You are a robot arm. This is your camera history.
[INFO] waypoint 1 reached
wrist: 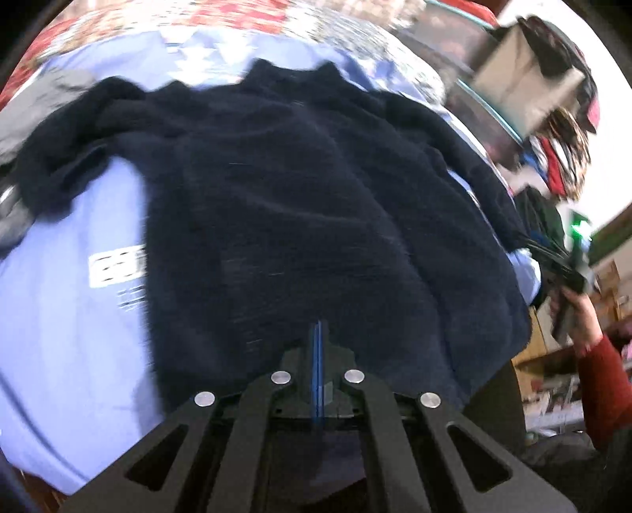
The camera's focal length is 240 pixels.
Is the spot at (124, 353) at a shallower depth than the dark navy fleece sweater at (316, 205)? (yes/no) yes
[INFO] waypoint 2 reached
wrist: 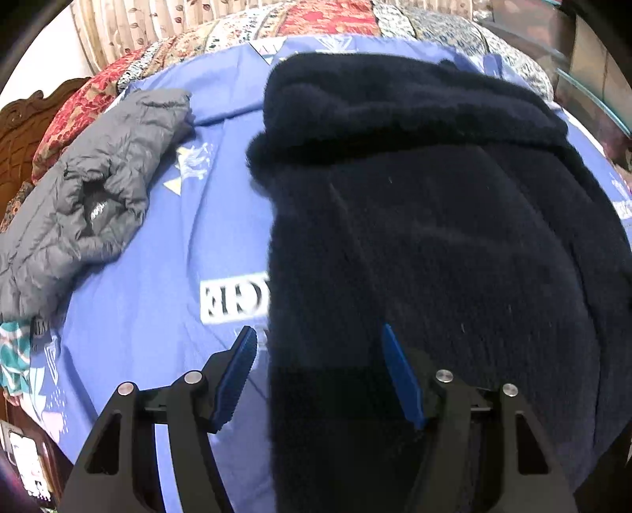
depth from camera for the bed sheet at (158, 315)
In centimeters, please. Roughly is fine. about 19cm
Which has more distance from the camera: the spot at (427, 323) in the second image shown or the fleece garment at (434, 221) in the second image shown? the fleece garment at (434, 221) in the second image shown
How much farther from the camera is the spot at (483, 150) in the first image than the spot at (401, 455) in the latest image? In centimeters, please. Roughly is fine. 55cm
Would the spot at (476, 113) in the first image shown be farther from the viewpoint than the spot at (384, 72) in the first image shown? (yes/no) yes
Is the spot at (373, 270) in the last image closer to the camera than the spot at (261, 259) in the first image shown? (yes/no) yes
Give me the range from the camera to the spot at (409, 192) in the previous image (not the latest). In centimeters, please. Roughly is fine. about 28cm
